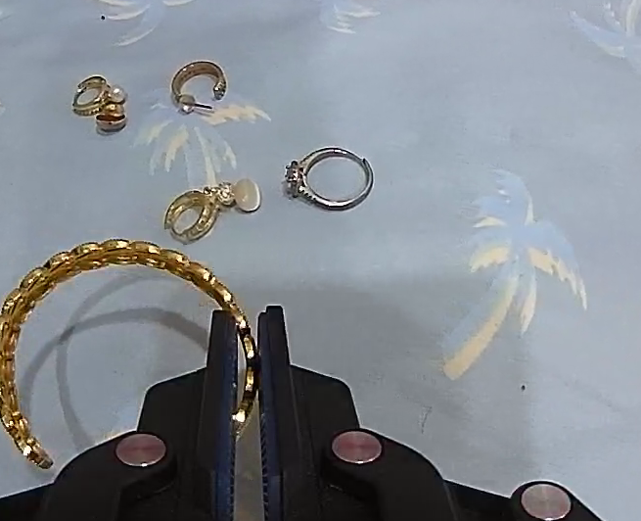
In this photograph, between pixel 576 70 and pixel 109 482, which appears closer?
pixel 109 482

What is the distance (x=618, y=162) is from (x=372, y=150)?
7.7 cm

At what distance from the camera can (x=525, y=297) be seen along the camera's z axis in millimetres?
155

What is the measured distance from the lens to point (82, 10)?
0.214 metres

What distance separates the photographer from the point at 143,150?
0.598 feet

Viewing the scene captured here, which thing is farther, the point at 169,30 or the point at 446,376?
the point at 169,30

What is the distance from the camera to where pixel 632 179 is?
16.6cm

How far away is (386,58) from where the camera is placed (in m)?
0.191

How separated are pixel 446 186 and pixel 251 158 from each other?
5.8 centimetres

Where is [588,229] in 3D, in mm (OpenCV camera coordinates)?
(76, -7, 161)

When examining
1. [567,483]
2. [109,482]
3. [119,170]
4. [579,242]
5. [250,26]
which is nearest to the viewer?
[109,482]

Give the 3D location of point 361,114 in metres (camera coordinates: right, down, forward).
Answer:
(0.013, -0.044, 0.182)

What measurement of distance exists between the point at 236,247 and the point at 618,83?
136 millimetres

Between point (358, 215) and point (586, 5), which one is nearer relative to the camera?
point (358, 215)

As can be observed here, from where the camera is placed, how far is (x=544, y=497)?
7.4 cm

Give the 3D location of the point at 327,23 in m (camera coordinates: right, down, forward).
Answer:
(0.004, -0.082, 0.200)

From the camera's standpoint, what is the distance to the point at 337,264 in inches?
6.38

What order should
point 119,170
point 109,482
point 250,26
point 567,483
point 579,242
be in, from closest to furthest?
point 109,482, point 567,483, point 579,242, point 119,170, point 250,26

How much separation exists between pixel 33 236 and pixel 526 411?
5.85 inches

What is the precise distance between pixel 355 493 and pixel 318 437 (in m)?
0.013

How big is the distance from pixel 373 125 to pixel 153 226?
0.236ft

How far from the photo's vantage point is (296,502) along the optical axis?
7.8 centimetres

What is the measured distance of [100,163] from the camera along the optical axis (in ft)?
0.595
